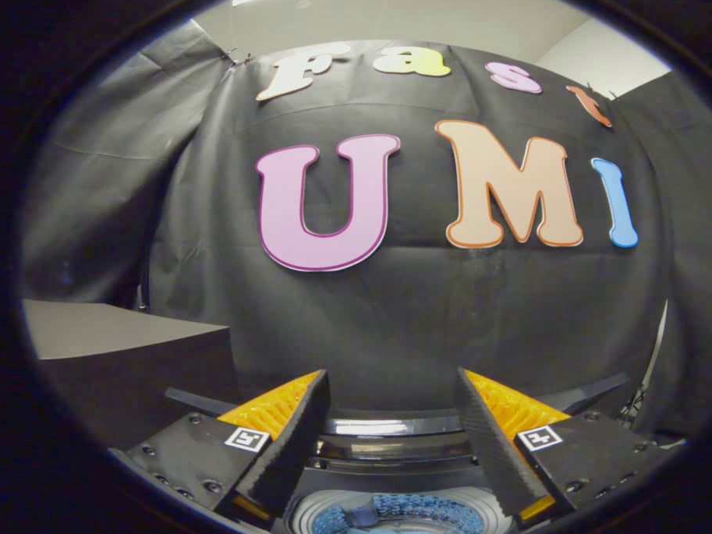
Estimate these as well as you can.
Operator: In this picture, how far from the camera is the spot at pixel (380, 366)? Give it in m. A rough figure will do. Answer in a sentence.
Robot: It's roughly 0.43 meters from the lens.
Operator: Which would the camera see as farther away: the spot at pixel (444, 323) or the spot at pixel (269, 109)? Tell me briefly.
Robot: The spot at pixel (269, 109), by depth.
Operator: Distance of the spot at pixel (269, 109) relative to the spot at pixel (380, 366)? Give it in m. A rough figure will do. Tell me briefly.
Robot: Somewhere around 0.75 meters.
Operator: Please determine how far apart the spot at pixel (601, 293) and the spot at pixel (525, 389) are. Give it in m. A rough figure will do. Tell me briefly.
Robot: Looks like 0.30 meters.
Operator: Checking: how far is the spot at pixel (391, 193) from my camera right now? Give it in m. A rough figure will do. Tell me briefly.
Robot: About 0.45 meters from the camera.
